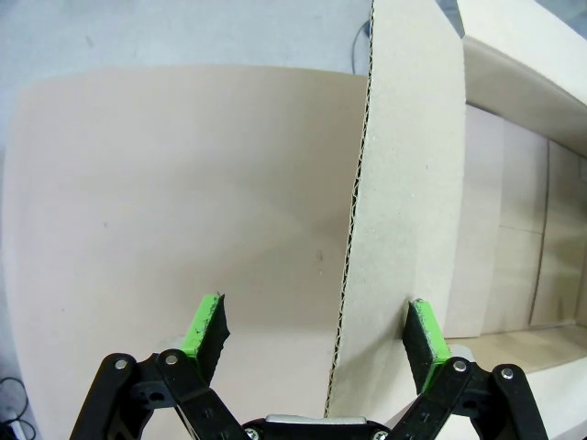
Judging from the image, how far is the spot at pixel <105, 147> from the spot at pixel <552, 199>?
(A) 395.2 cm
(B) 50.3 cm
(C) 198.7 cm
(D) 99.9 cm
B
Say the depth of the spot at pixel <32, 249>.
(A) 25.2 cm
(B) 12.2 cm
A
Say the depth of the spot at pixel <15, 225>.
(A) 101.2 cm
(B) 204.7 cm
(C) 50.1 cm
(D) 24.8 cm
D
Give me the range from the camera to the spot at pixel <552, 199>.
(A) 7.0 cm
(B) 3.2 cm
(C) 32.9 cm
(D) 15.1 cm
C
What's the spatial distance between the spot at pixel <32, 249> and the spot at pixel <71, 324>?
(A) 8.2 cm
(B) 22.8 cm
(C) 13.7 cm
(D) 5.0 cm
A
By what amount is the spot at pixel <256, 317> deeper than the spot at pixel <382, 344>?
(A) 14.9 cm
(B) 9.1 cm
(C) 5.6 cm
A
